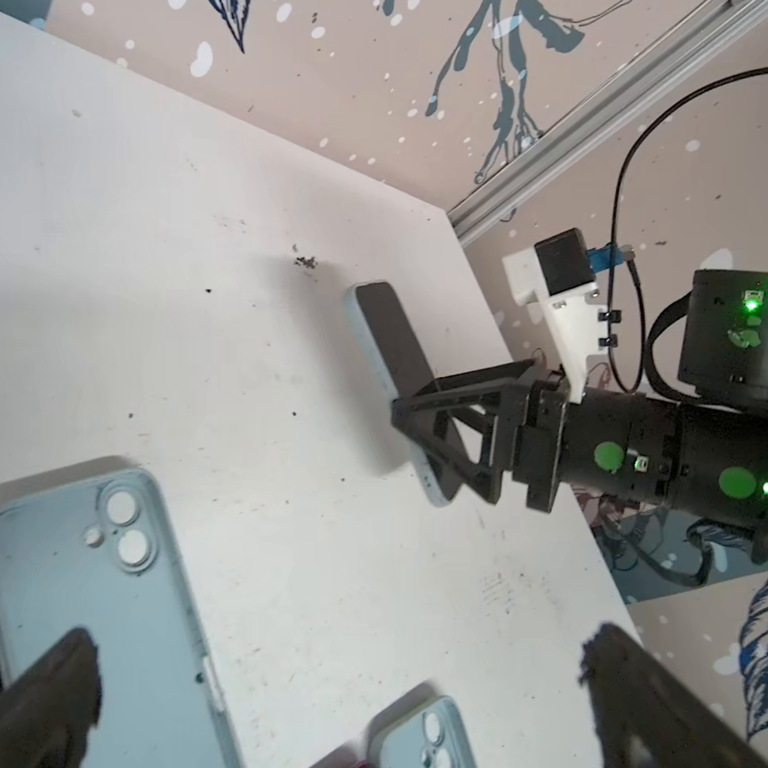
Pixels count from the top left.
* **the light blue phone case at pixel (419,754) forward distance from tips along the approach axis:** 11 cm
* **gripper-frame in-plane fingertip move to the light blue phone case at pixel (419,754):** right by 5 cm, then down by 24 cm
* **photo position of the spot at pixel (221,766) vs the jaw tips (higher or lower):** lower
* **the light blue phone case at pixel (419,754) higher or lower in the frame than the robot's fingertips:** lower
